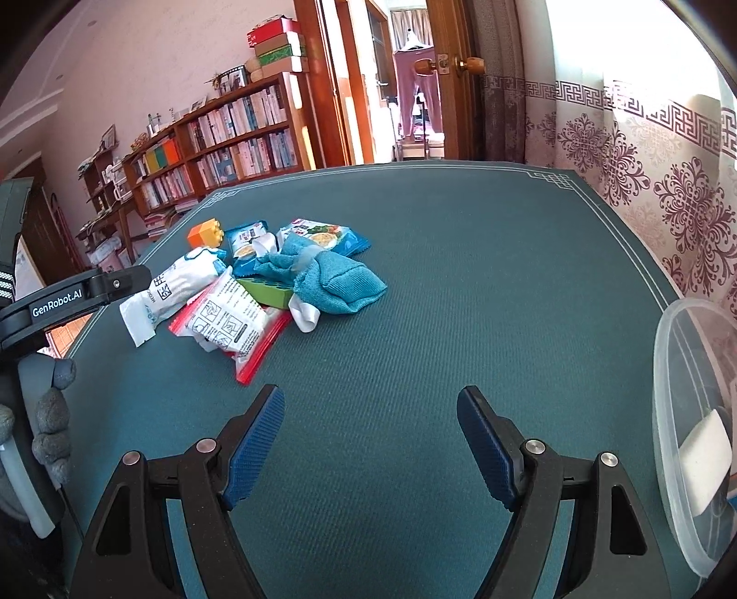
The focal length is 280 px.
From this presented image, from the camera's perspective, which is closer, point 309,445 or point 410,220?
point 309,445

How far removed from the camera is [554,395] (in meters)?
0.14

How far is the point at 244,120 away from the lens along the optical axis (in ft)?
3.79

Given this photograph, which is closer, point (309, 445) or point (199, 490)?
point (199, 490)

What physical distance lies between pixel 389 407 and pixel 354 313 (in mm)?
81

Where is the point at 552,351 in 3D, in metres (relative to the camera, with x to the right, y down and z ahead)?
(0.121, 0.025, 0.158)

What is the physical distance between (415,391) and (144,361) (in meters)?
0.25

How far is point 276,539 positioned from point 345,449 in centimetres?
6.5

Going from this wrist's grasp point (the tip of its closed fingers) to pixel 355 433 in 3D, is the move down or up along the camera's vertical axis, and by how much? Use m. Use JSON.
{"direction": "down", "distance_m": 0.030}

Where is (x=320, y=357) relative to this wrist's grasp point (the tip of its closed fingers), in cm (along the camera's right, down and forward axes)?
(-3.3, -0.7, 5.8)

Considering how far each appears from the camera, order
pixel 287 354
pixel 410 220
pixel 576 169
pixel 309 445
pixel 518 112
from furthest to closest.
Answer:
pixel 518 112
pixel 576 169
pixel 410 220
pixel 287 354
pixel 309 445

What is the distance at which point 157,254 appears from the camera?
38.3 centimetres

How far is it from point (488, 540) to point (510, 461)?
0.235 feet

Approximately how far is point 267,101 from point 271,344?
57.09 inches

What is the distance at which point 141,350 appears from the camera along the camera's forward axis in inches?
8.69

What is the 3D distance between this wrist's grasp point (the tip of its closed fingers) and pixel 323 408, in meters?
0.05

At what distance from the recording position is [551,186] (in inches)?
13.21

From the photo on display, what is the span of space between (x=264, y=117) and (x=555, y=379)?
1.57 metres

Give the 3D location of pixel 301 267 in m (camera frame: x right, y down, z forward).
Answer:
(-0.050, -0.033, 0.205)

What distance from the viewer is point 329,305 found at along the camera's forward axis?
0.19 metres

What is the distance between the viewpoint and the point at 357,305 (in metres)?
0.20

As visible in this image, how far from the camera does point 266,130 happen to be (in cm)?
114.9

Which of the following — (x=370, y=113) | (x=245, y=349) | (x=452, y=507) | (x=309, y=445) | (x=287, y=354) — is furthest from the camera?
(x=370, y=113)

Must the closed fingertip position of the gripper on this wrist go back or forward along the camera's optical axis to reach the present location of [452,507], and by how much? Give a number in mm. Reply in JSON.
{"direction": "back", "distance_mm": 20}

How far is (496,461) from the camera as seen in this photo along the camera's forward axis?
0.07m

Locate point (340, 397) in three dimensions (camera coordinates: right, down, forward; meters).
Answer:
(-0.017, 0.050, 0.164)

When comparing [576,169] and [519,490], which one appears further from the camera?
[576,169]
